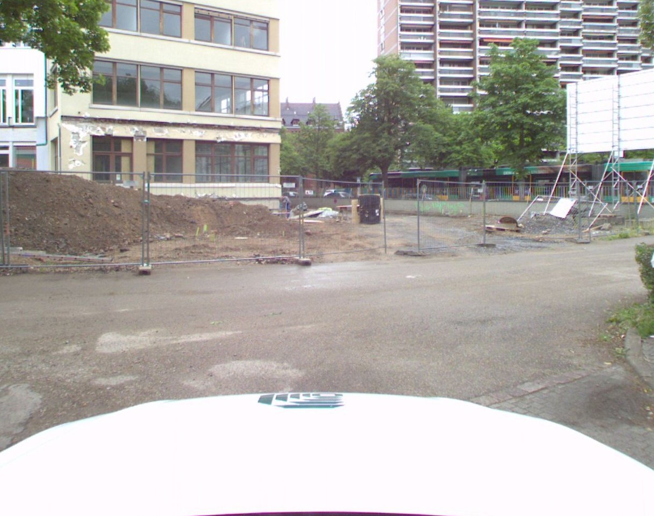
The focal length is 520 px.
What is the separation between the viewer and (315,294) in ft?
27.7

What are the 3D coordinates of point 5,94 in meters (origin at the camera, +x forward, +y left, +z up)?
(29.97, 19.96, 9.96)

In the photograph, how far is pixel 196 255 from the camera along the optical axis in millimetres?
12850

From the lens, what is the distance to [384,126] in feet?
137

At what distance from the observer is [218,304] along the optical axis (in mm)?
7555

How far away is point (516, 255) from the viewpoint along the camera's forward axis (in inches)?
545

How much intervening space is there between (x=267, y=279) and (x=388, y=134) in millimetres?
35785

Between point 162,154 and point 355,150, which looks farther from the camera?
point 355,150

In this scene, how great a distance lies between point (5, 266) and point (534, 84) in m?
30.7

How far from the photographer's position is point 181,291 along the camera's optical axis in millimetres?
8591

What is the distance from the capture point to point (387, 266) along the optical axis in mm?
11591

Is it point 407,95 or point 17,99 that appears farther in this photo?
point 407,95

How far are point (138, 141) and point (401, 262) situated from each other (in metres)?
21.1

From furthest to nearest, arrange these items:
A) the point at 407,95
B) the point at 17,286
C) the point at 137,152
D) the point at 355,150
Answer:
the point at 355,150, the point at 407,95, the point at 137,152, the point at 17,286

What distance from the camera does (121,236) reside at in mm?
14937

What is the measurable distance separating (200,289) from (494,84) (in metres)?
31.2

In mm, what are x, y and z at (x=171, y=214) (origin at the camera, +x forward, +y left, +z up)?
(19361, 5964, 1651)

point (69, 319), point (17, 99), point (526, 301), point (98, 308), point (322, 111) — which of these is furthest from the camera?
point (322, 111)

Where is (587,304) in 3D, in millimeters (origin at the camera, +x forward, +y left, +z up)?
(7563, -3546, -604)

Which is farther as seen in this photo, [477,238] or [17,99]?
[17,99]

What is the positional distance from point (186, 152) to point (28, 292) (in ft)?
75.0

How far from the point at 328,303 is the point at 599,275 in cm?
575

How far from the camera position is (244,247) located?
1512 centimetres
